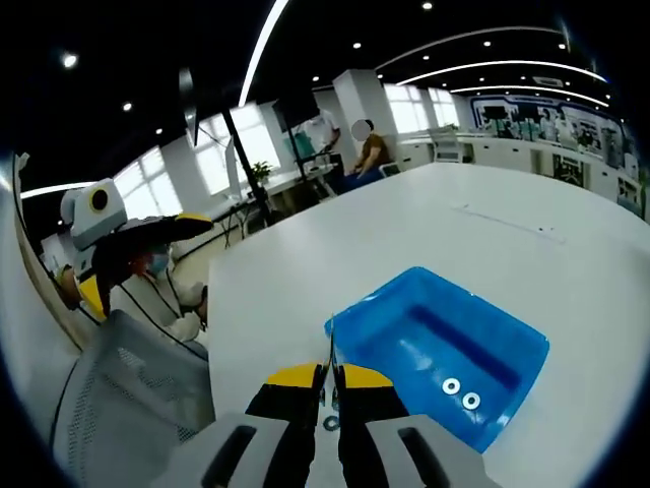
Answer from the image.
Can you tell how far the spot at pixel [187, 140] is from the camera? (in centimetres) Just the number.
293.6

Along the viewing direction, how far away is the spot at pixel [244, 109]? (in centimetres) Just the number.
322.3

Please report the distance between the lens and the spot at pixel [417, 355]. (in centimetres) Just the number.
17.9

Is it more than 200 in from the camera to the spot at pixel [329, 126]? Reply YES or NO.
NO

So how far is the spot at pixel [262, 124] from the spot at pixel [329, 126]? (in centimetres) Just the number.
204.5

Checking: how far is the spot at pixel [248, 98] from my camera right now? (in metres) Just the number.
3.137

